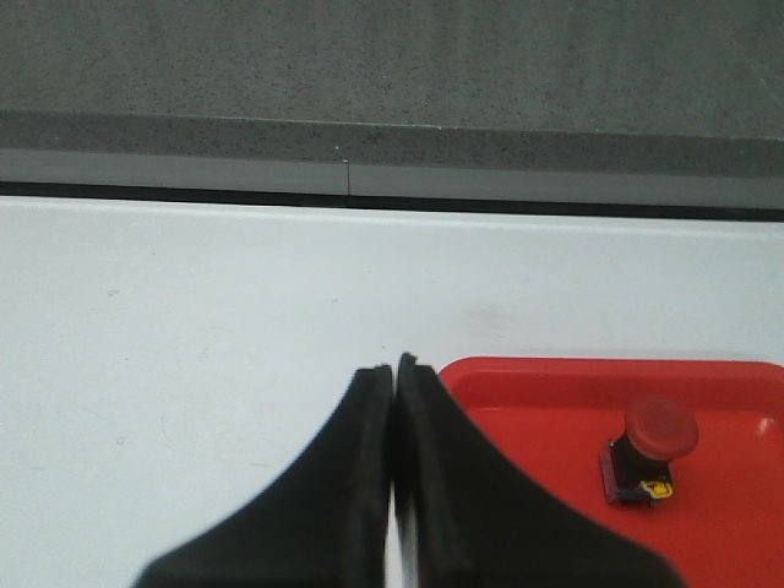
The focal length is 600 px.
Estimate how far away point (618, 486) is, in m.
0.360
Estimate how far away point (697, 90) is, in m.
0.543
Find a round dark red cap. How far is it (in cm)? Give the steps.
Pixel: (663, 431)
Opposite edges: (626, 428), (697, 428)
Apparent size = 697 - 626 = 71 px
Physical size ≈ 3.7 cm
Distance from the camera = focal length · physical size / apparent size = 600 · 3.7 / 71 = 31.3 cm
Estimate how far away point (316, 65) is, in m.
0.572
